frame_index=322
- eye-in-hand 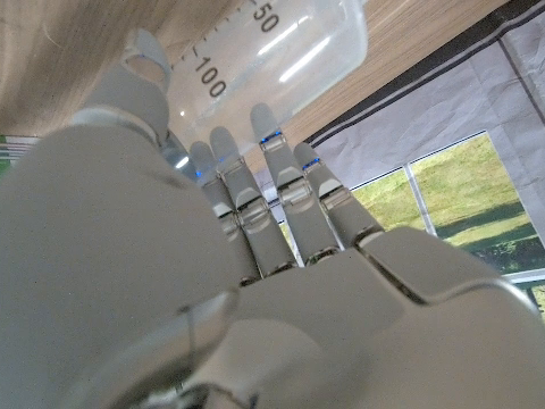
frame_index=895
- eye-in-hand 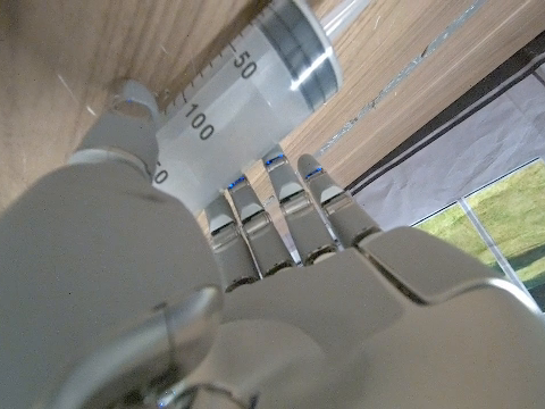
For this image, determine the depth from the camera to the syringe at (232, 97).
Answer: The syringe at (232, 97) sits about 0.113 m away.
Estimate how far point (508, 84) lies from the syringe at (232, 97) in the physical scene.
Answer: Close to 0.511 m.
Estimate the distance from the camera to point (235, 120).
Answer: It's roughly 0.116 m from the lens.
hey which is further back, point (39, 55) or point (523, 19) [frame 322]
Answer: Point (523, 19) is the more distant one.
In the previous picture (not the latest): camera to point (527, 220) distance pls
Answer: Somewhere near 0.338 m.
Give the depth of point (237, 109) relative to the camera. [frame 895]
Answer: Approximately 0.114 m.
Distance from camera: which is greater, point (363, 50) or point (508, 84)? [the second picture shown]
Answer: Point (508, 84), I'd say.
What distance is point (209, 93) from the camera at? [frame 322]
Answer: About 0.117 m.
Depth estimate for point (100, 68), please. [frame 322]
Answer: Its depth is about 0.223 m.
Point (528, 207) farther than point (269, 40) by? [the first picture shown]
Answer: Estimated 0.228 m.
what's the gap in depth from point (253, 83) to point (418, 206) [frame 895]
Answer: About 0.368 m further away.
